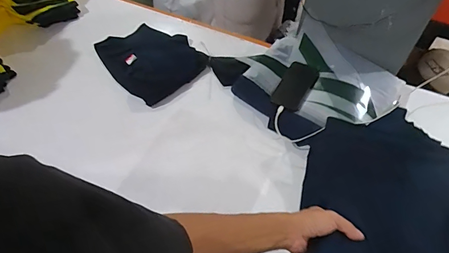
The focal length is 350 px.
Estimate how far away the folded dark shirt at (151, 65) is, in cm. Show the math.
Opposite edges: (116, 82), (186, 35)
Actual size across the line of sight ~ 25.4 cm
Apparent size = sqrt((186 - 116)**2 + (82 - 35)**2) = 84 px
Distance from the camera = focal length * actual size / apparent size = 350 * 25.4 / 84 = 105.8 cm
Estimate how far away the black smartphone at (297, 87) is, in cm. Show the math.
Opposite edges: (310, 66), (284, 108)
Actual size across the line of sight ~ 13.6 cm
Apparent size = sqrt((310 - 284)**2 + (108 - 66)**2) = 49 px
Distance from the camera = focal length * actual size / apparent size = 350 * 13.6 / 49 = 97.1 cm
